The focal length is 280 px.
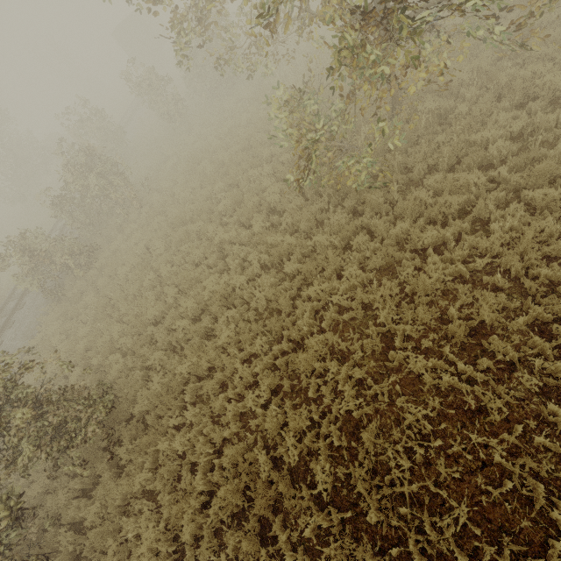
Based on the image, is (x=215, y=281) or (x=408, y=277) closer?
(x=408, y=277)

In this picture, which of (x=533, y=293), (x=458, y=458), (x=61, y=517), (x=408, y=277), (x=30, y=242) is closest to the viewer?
(x=458, y=458)

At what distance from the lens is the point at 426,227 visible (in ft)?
20.9

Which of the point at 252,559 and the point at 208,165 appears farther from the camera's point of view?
the point at 208,165

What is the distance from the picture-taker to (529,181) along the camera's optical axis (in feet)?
19.7

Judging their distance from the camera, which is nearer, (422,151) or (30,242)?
(422,151)

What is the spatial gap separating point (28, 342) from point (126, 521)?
971 centimetres

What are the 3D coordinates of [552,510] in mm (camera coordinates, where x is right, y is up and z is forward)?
(3637, -3075, 3748)

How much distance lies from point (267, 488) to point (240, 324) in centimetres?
350

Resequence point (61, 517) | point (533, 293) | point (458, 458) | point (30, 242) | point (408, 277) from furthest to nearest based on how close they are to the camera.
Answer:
1. point (30, 242)
2. point (61, 517)
3. point (408, 277)
4. point (533, 293)
5. point (458, 458)

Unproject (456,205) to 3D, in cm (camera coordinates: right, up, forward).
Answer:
(395, 168, 630)

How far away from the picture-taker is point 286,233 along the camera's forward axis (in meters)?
8.86

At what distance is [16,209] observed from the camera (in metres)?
29.5

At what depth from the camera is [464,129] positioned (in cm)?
740

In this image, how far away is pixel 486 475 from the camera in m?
4.19

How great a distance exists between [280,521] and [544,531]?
12.7 ft

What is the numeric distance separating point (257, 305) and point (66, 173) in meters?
12.5

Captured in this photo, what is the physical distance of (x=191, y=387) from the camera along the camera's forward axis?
7234 millimetres

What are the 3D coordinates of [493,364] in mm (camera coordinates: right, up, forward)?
(3695, -1449, 4855)

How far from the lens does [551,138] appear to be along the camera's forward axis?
6.59 m

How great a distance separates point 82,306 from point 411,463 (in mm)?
13231

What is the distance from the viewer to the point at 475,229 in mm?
6270

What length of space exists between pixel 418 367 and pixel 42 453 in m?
7.57
